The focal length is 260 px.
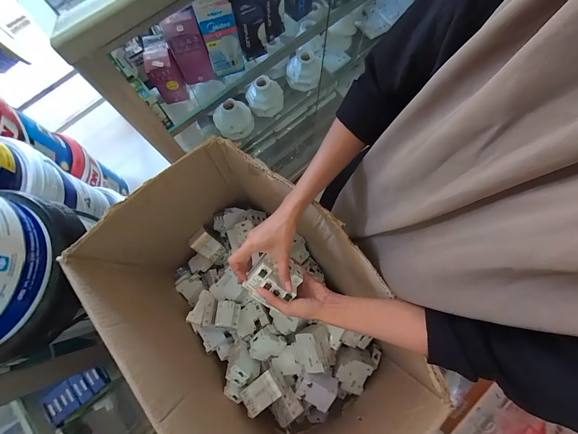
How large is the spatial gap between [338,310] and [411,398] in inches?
7.94

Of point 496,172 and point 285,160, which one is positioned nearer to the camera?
point 496,172

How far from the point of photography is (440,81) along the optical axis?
21.4 cm

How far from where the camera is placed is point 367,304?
0.380 meters

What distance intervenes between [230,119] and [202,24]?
28.7 cm

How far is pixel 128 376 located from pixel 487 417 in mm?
730

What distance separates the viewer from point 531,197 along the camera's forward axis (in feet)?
0.542

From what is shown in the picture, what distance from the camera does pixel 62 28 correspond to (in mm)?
293

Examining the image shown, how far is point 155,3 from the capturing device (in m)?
0.330

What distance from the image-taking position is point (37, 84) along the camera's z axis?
1.114m

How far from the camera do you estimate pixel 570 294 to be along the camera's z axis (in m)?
0.148

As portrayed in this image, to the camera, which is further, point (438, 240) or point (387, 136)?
point (387, 136)

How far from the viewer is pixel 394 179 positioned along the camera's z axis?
0.975 feet

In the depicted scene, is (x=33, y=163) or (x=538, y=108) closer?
(x=538, y=108)

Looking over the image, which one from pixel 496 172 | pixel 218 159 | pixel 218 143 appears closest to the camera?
pixel 496 172

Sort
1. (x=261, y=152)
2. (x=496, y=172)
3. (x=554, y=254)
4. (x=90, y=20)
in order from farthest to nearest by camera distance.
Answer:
(x=261, y=152) > (x=90, y=20) > (x=496, y=172) > (x=554, y=254)

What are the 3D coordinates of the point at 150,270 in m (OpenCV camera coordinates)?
(-0.341, 0.132, 0.647)

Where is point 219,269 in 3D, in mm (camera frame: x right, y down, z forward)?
(-194, 146, 737)

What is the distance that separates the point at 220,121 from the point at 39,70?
0.930 metres

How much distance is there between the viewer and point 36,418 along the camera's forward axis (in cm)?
41.0

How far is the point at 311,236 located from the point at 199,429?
1.283ft

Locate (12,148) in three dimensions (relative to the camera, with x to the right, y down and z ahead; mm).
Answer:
(-693, -171, 662)

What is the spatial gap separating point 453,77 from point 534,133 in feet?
0.263
